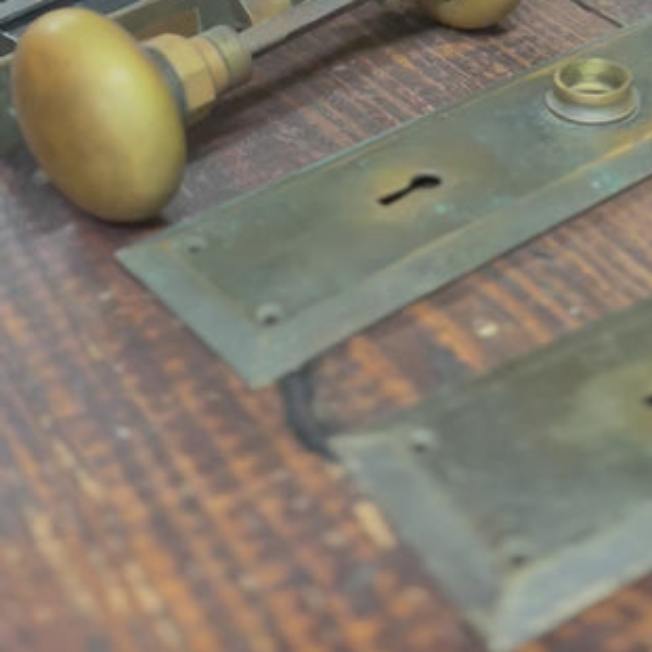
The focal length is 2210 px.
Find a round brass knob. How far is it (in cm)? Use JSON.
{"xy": [99, 116], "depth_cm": 53.5}
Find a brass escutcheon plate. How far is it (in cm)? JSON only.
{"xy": [447, 193], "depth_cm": 57.2}
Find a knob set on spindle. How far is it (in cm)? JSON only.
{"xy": [177, 80], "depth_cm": 56.4}
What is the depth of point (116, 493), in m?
0.499
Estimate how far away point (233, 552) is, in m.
0.485
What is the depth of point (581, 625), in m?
0.468
